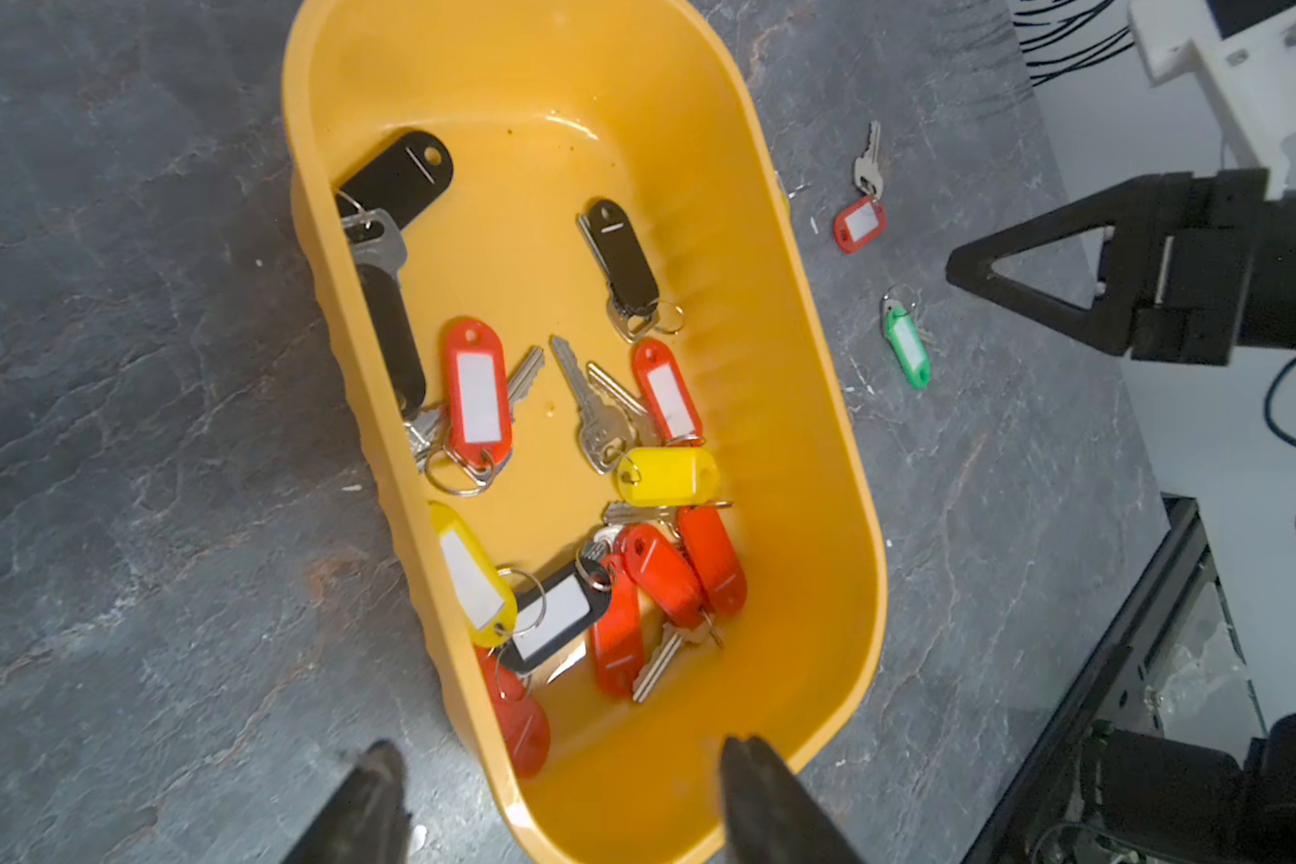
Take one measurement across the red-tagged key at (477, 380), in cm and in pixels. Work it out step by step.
True span ≈ 5.0 cm
Edges: (475, 321), (481, 472)
Apparent span = sqrt((481 - 475)^2 + (472 - 321)^2) = 151 px
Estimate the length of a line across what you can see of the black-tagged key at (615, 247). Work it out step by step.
True span ≈ 5.0 cm
Edges: (595, 201), (646, 318)
Apparent span = sqrt((646 - 595)^2 + (318 - 201)^2) = 128 px
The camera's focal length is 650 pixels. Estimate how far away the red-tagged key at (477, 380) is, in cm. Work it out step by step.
Depth = focal length * true span / apparent span = 650 * 5.0 / 151 = 21.5 cm
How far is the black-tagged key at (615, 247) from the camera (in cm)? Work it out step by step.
Depth = focal length * true span / apparent span = 650 * 5.0 / 128 = 25.4 cm
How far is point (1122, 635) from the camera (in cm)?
46.9
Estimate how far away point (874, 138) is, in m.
0.391
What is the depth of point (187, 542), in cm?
18.2
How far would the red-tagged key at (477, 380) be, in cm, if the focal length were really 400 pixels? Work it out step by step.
Depth = focal length * true span / apparent span = 400 * 5.0 / 151 = 13.2 cm
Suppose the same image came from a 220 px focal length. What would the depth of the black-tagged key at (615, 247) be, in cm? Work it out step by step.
Depth = focal length * true span / apparent span = 220 * 5.0 / 128 = 8.6 cm
